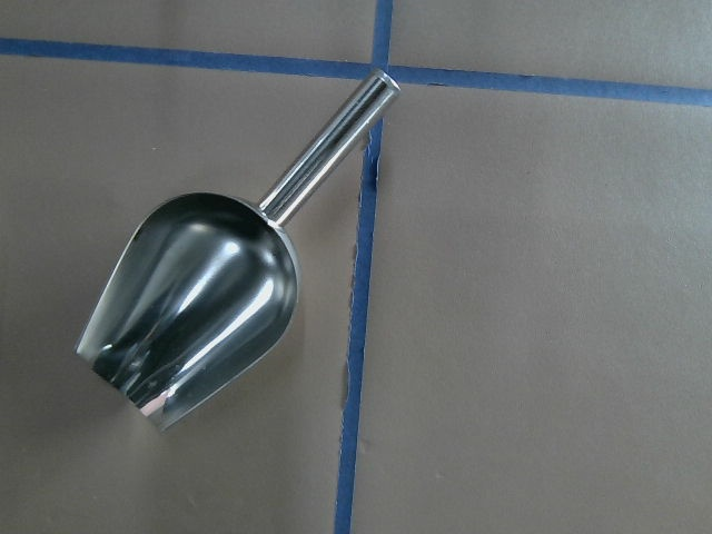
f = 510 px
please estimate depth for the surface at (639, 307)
316 mm

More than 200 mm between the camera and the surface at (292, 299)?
yes

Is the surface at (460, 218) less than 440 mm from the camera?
yes

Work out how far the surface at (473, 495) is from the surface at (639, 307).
155 mm

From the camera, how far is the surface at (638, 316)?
316 mm

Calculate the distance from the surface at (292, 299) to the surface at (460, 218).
115 mm

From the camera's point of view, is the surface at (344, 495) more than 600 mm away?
no

